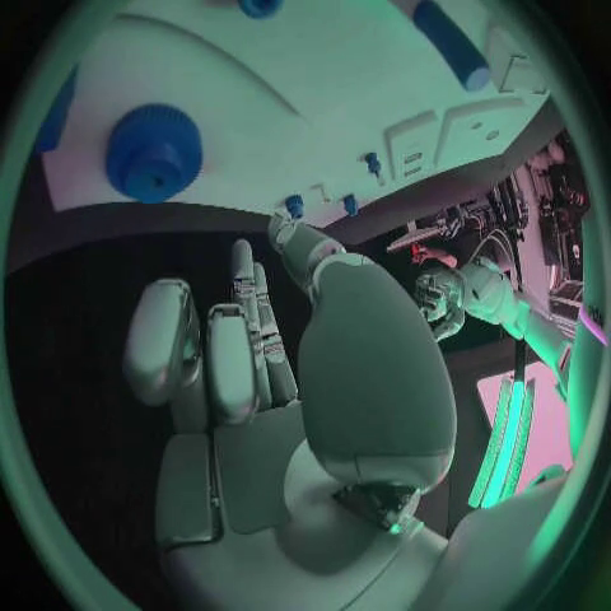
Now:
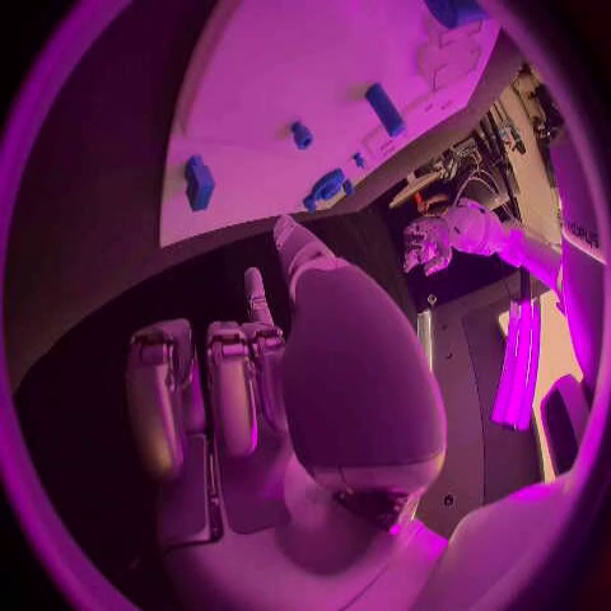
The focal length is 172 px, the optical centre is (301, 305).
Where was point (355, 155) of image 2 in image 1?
[370, 156]
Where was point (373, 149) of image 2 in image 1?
[395, 157]
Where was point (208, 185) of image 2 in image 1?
moved
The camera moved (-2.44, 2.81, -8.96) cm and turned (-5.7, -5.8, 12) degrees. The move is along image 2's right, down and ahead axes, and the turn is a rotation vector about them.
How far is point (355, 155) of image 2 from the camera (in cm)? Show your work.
Match in image 1: (370, 156)
Lens distortion: too large to triangulate
Depth by eye ~ 21.6 cm
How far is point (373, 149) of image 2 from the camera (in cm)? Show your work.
Match in image 1: (395, 157)
Lens distortion: too large to triangulate
Depth by eye ~ 21.0 cm
